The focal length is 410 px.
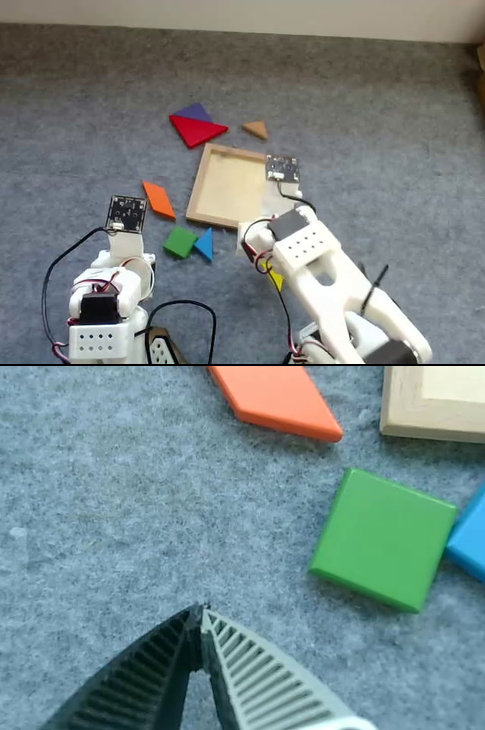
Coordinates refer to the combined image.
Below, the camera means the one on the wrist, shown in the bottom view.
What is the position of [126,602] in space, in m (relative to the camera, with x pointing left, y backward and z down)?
(0.039, -0.136, 0.018)

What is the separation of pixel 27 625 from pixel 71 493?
1.87 inches

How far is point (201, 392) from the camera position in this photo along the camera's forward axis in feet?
0.469

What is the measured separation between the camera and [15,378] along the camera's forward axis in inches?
5.76

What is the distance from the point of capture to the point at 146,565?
0.138 m

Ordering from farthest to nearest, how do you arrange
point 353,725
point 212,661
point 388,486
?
point 388,486 > point 212,661 > point 353,725

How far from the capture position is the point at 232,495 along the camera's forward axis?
0.139m

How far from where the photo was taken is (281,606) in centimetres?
13.4

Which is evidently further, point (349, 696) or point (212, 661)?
point (349, 696)

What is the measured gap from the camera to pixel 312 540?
0.448 feet

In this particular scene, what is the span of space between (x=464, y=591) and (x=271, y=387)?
8.9 centimetres

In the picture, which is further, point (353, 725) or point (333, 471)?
point (333, 471)

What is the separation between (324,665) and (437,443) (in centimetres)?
8.2

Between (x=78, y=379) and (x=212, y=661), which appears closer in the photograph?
(x=212, y=661)

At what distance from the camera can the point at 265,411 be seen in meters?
0.132

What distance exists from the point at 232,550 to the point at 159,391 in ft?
0.201

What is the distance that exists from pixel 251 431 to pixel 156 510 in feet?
0.139

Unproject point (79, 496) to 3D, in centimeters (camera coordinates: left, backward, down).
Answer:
(5.7, -14.1, -1.8)

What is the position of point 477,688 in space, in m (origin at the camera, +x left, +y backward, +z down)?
(-0.073, -0.130, 0.044)

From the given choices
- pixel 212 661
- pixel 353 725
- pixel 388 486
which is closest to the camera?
pixel 353 725

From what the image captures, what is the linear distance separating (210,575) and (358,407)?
0.075 metres

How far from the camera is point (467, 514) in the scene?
0.129 metres

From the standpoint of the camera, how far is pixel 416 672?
131 millimetres
